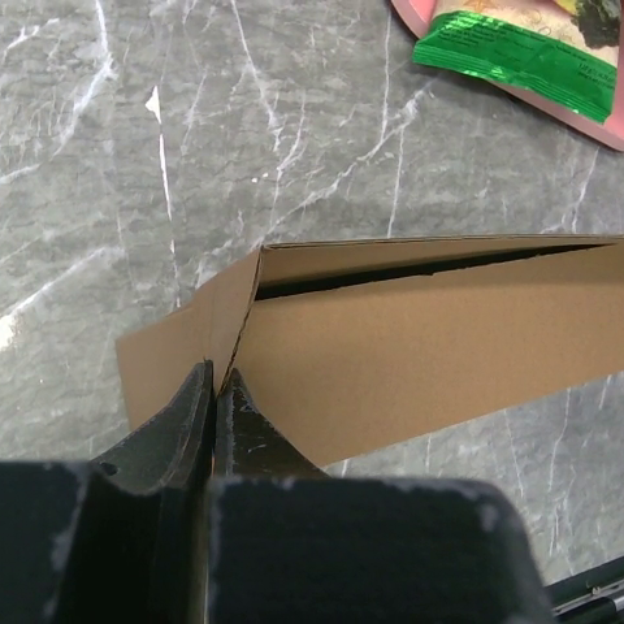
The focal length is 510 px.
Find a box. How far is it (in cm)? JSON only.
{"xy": [368, 345], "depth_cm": 18.9}
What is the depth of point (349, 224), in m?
0.412
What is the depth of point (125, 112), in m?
0.357
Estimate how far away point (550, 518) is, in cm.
45.1
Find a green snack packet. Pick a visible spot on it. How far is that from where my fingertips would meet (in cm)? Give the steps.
Where the fingertips would meet: at (221, 375), depth ~ 14.9 cm
Green snack packet: at (527, 44), depth ~ 40.1 cm
Forward = object depth - fingertip depth = 40.1 - 14.9 = 25.2 cm
Right of the fingertips ~ 23.4 cm
Down from the fingertips ~ -23.3 cm
Distance = sqrt(forward**2 + right**2 + down**2) = sqrt(25.2**2 + 23.4**2 + (-23.3)**2) = 41.5 cm
